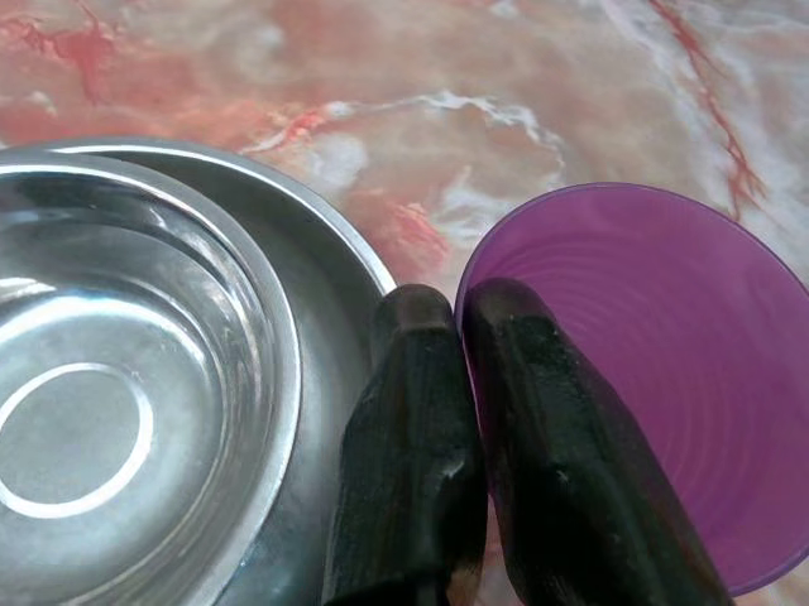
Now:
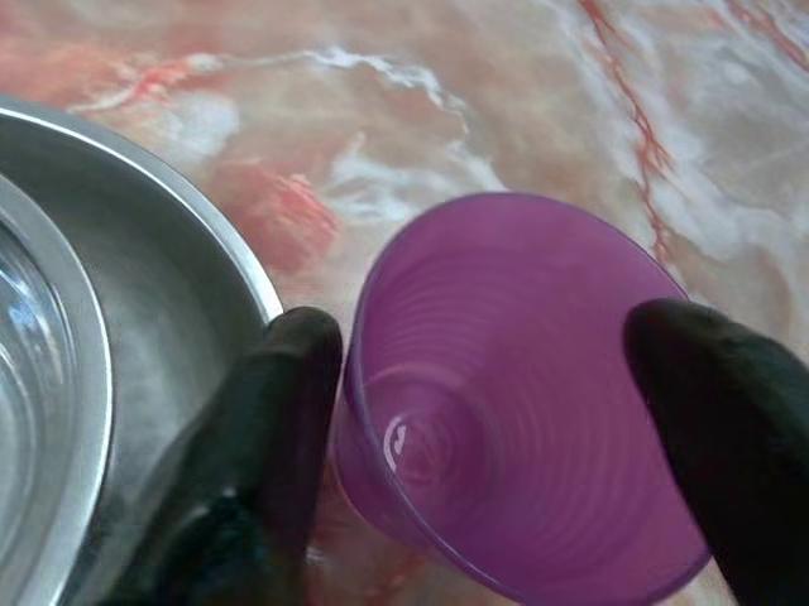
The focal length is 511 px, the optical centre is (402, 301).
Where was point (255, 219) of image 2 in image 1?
[381, 240]
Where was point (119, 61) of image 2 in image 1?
[274, 110]
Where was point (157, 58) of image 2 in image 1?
[303, 107]
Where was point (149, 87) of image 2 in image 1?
[297, 131]
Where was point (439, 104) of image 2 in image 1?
[536, 139]
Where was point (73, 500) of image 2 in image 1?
[275, 440]
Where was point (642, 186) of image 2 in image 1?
[733, 213]
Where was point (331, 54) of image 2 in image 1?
[442, 98]
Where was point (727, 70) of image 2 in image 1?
out of view
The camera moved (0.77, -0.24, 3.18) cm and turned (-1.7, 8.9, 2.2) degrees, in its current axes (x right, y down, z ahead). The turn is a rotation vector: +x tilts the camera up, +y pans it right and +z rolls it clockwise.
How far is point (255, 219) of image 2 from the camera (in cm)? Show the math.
In image 1: (381, 240)
Lens distortion: small
Without the rotation = (381, 240) rotated by (1.7, -8.9, -2.2) degrees = (297, 226)
Parallax in x = 297 - 255 = 42 px
Pixels from centre = 297 - 402 = -105 px
Depth = (focal length * move right - pixels from centre * move ahead) / parallax = (511 * 0.77 - (-105) * 3.18) / 42 = (393.47 - (-333.9)) / 42 = 727.37 / 42 = 17.3 cm
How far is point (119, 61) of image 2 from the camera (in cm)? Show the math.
In image 1: (274, 110)
Lens distortion: small
Without the rotation = (274, 110) rotated by (1.7, -8.9, -2.2) degrees = (175, 88)
Parallax in x = 175 - 119 = 56 px
Pixels from centre = 175 - 402 = -227 px
Depth = (focal length * move right - pixels from centre * move ahead) / parallax = (511 * 0.77 - (-227) * 3.18) / 56 = (393.47 - (-721.86)) / 56 = 1115.33 / 56 = 19.9 cm
